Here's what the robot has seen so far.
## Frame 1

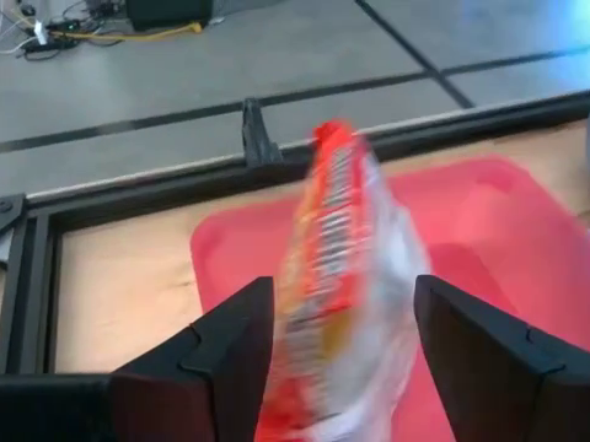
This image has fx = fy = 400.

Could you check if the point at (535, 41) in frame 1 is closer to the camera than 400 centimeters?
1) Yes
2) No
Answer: 1)
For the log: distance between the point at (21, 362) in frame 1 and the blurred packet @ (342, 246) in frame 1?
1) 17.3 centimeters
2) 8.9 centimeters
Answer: 1)
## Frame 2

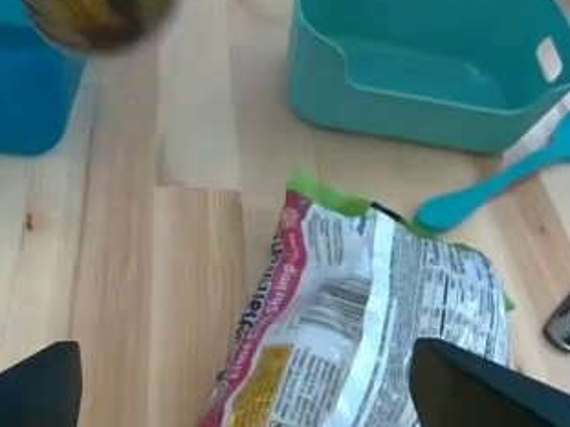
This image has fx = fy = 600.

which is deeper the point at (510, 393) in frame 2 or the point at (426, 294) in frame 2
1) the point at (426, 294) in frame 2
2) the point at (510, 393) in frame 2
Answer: 1)
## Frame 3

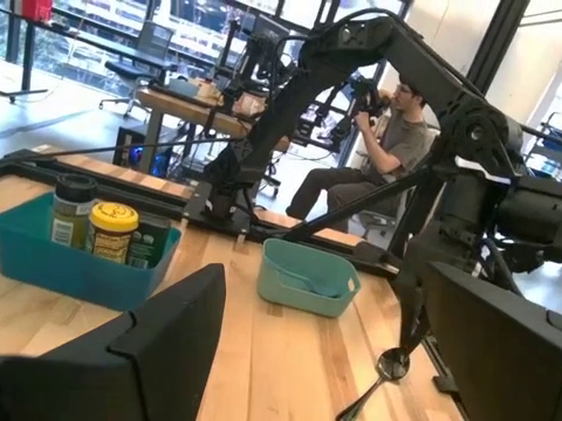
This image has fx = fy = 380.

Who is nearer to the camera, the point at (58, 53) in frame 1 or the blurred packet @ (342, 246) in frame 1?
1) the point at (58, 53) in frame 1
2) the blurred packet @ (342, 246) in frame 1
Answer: 2)
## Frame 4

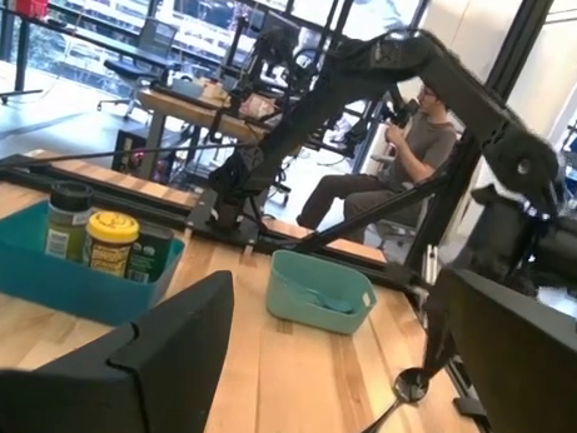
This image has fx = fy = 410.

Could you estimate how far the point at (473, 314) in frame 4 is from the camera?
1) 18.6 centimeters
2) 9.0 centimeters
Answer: 2)
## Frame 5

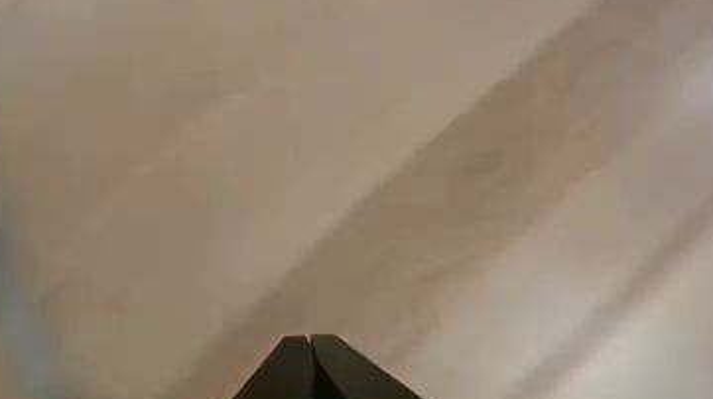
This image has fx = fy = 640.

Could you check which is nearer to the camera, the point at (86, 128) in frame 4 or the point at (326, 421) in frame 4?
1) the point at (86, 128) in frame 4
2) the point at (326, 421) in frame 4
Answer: 2)
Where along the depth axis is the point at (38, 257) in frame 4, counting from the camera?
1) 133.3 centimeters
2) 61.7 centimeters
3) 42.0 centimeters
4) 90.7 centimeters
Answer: 3)
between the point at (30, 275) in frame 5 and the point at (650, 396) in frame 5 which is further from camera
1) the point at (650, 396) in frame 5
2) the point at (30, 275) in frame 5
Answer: 1)
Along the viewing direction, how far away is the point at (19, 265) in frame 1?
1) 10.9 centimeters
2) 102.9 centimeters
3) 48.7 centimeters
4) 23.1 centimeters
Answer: 4)
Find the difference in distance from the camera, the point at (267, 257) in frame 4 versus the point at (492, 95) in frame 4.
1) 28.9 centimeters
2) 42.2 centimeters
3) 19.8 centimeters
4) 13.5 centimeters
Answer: 1)
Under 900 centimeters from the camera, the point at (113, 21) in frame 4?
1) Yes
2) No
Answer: 1)
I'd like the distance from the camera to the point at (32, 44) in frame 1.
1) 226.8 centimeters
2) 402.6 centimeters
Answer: 1)
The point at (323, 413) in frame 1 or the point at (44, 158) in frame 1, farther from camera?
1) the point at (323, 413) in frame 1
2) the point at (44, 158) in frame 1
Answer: 2)
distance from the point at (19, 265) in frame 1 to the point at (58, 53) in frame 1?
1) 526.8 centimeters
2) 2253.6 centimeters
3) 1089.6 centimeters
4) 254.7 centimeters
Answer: 4)
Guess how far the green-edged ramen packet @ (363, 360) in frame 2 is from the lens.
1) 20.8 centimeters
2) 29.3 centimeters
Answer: 1)
